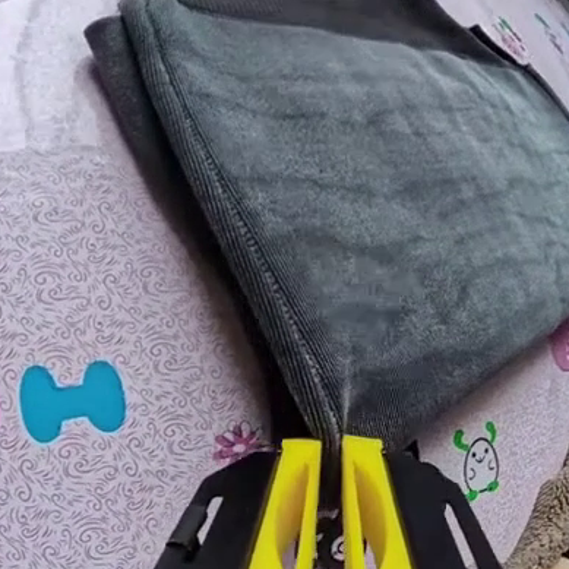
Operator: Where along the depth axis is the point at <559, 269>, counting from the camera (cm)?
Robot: about 37.3 cm
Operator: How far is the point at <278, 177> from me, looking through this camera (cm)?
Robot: about 23.7 cm
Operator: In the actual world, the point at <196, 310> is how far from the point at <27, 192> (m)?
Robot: about 0.119 m
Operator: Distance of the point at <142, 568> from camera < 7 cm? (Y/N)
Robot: N
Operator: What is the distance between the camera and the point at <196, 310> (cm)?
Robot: about 23.6 cm
